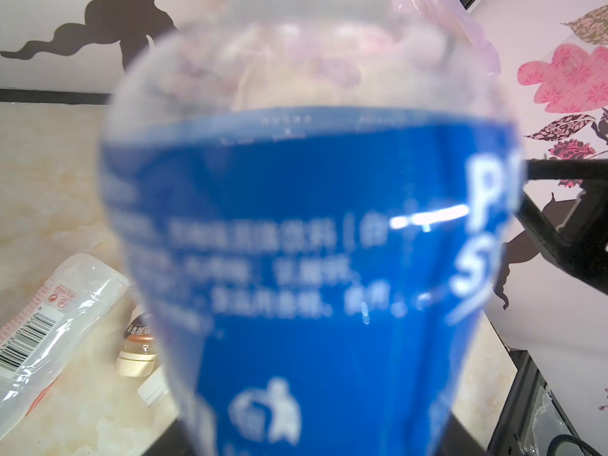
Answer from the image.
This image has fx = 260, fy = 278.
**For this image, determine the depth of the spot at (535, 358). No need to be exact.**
62 centimeters.

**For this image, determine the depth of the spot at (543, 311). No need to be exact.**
58 centimeters.

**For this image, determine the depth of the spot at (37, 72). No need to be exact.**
33 centimeters.

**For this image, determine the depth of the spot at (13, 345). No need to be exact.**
20 centimeters.

